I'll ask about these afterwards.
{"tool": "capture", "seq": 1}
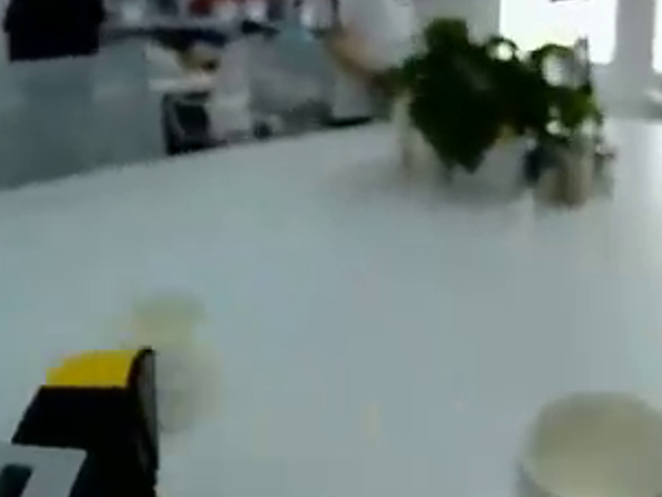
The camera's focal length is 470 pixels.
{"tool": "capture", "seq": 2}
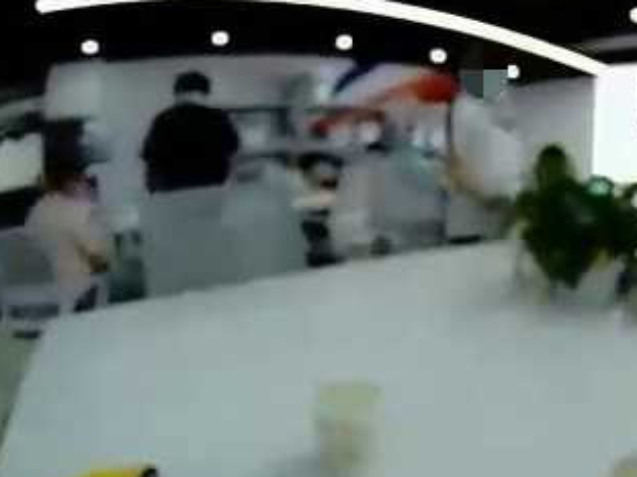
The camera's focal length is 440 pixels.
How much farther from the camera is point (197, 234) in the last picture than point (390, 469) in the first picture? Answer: 832 mm.
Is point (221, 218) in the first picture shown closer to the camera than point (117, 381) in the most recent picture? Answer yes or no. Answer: No.
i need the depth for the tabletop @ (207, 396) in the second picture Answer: Roughly 565 mm.
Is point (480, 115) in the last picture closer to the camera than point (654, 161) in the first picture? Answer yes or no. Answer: No.
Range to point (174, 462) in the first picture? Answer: Roughly 295 mm.
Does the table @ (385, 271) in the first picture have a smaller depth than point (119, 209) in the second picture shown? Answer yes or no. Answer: Yes.
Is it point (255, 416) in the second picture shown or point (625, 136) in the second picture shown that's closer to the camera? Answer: Point (255, 416) in the second picture shown.
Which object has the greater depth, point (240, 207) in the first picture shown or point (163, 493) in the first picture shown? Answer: Point (240, 207) in the first picture shown.
